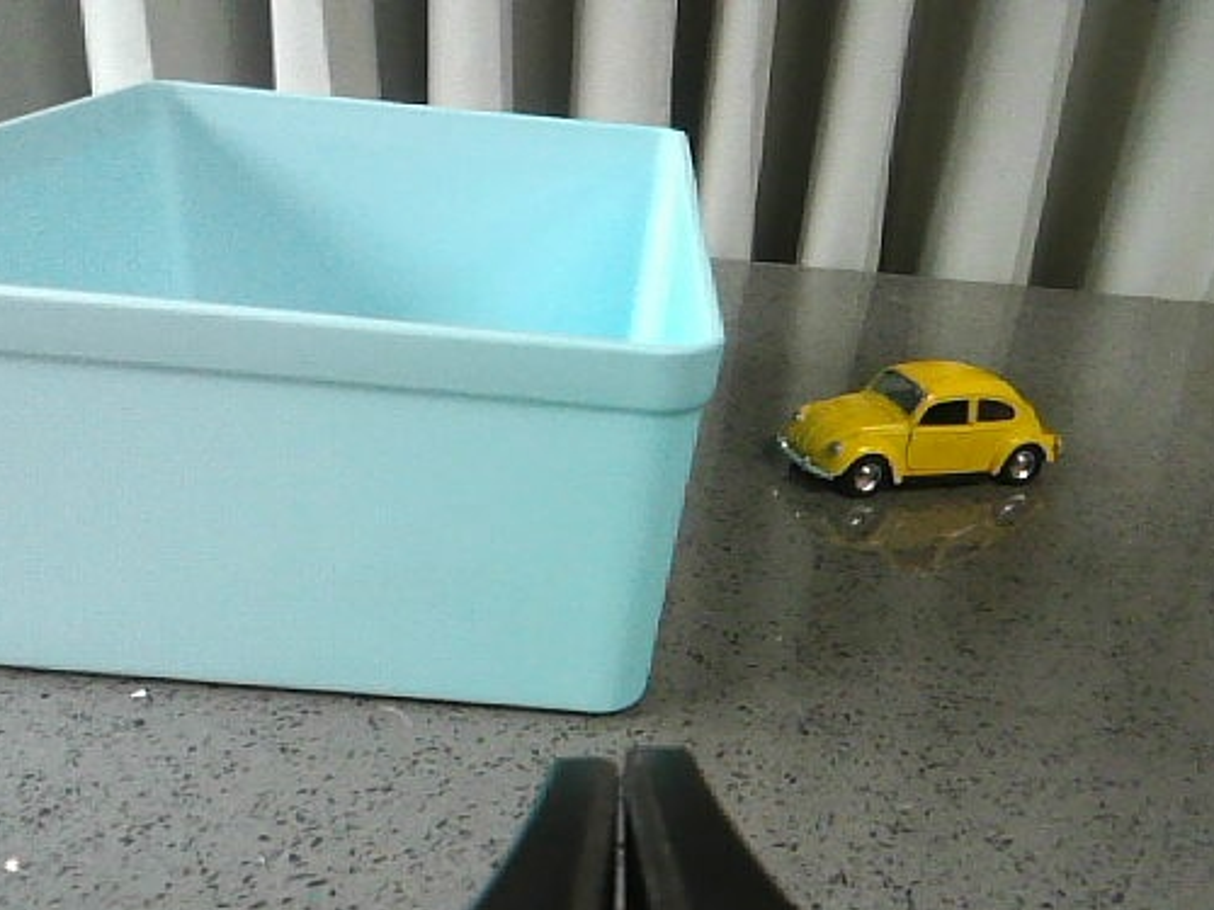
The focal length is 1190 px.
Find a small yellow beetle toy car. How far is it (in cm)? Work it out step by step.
Pixel: (928, 418)
Edge pixels: (777, 436), (1039, 416)
Size in pixels = √((1039 − 777)² + (436 − 416)²) = 263 px
True size ≈ 10.1 cm
Distance from the camera = focal length × true size / size in pixels = 1190 × 10.1 / 263 = 45.7 cm
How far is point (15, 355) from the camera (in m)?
0.257
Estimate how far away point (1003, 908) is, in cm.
26.3
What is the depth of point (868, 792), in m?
0.295
